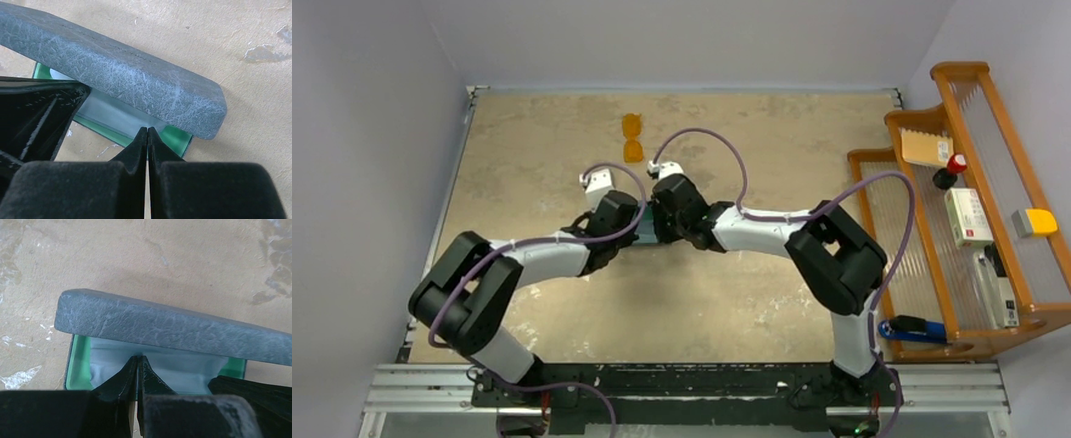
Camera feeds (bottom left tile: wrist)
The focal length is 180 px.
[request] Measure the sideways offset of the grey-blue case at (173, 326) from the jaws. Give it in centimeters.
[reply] right 1.9 centimetres
